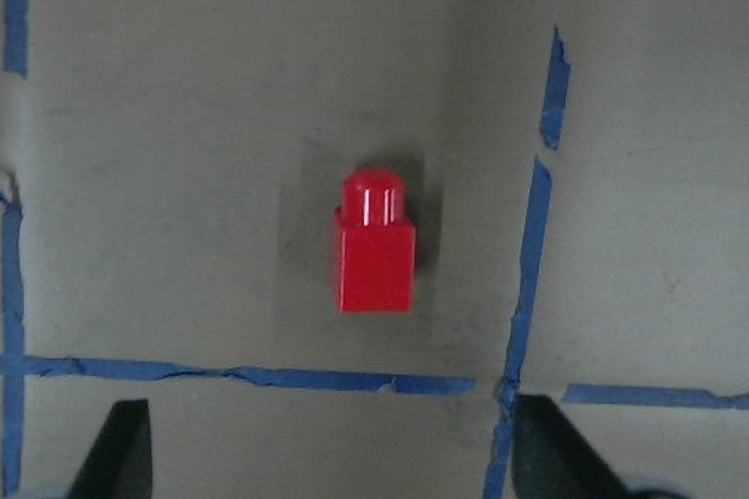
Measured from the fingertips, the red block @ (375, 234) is 13 cm away.
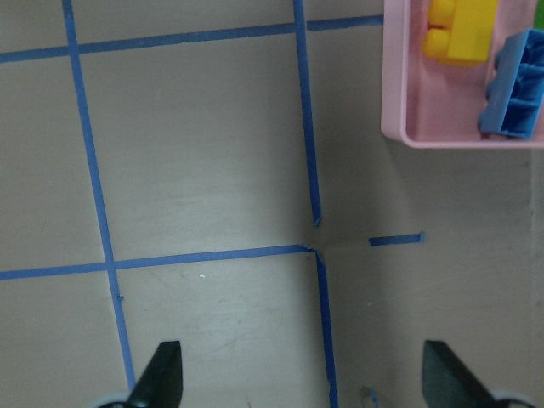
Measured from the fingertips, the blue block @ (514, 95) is 36 cm away.
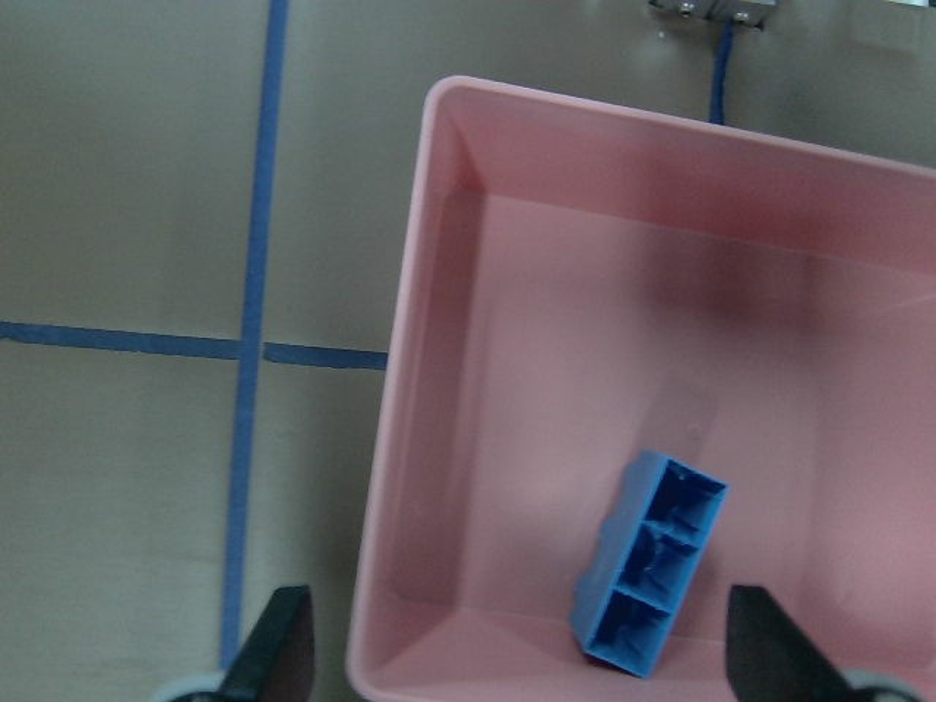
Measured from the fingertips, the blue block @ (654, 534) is 18 cm away.
